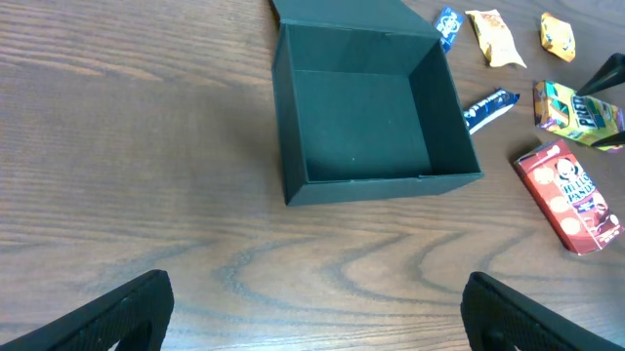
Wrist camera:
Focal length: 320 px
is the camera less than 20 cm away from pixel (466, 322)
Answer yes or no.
Yes

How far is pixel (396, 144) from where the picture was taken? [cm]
41.4 cm.

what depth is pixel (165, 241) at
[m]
0.308 m.

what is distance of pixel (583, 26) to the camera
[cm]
Roughly 62.5 cm.

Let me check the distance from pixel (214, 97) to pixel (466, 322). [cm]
Best guess: 34.9 cm.

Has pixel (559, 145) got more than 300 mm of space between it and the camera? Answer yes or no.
Yes

